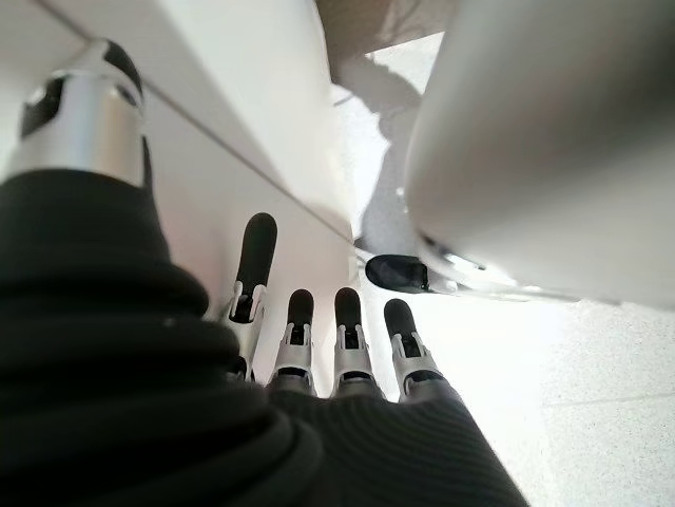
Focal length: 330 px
**How far is the spot at pixel (371,177) from me, looking through this camera?**
Roughly 25.5 inches.

**Which object has the greater depth, the spot at pixel (509,364) or the spot at pixel (386,41)?**
The spot at pixel (386,41).

**Guess how far the spot at pixel (551,434) is from the lens.**
Roughly 20.9 inches.

**Along the viewing direction, how far away is the spot at pixel (604,362)?**
Roughly 20.6 inches.

**Estimate the distance between the camera and the spot at pixel (527,425).**
Roughly 21.3 inches.

**Tell me the distance from the camera to the spot at pixel (426,324).**
Roughly 23.2 inches.

